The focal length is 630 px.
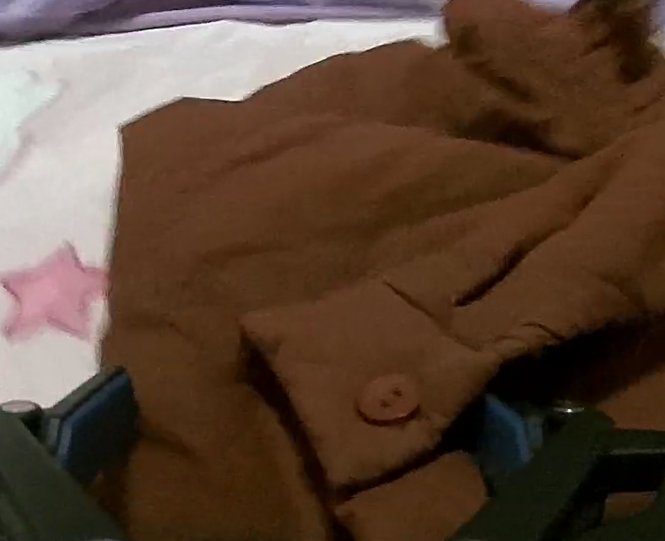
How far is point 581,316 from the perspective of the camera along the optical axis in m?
0.137

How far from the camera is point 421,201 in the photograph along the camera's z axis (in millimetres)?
187

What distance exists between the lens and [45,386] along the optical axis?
0.171 meters

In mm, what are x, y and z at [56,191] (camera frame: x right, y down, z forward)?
(-110, -31, 233)

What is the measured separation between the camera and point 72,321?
0.620ft

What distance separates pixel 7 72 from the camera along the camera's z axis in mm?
302

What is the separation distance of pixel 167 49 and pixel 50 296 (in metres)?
0.180

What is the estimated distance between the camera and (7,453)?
0.257 ft

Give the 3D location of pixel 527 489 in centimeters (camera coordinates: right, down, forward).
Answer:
(2.5, 2.9, 7.6)

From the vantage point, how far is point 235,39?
12.98 inches

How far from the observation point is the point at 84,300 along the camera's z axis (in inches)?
7.70

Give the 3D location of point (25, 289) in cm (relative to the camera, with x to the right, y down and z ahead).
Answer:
(-10.4, 0.8, 19.7)

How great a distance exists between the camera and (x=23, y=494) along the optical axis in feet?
0.226
